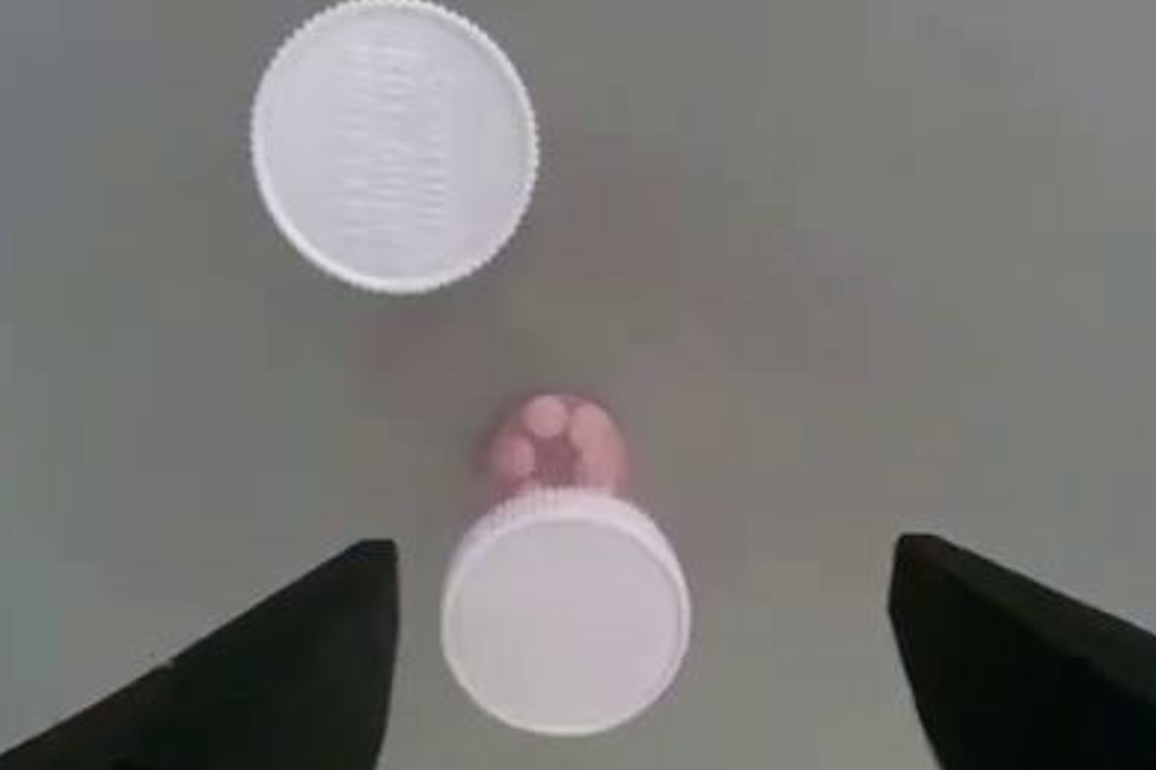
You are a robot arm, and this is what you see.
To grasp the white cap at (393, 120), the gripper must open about 26 mm.
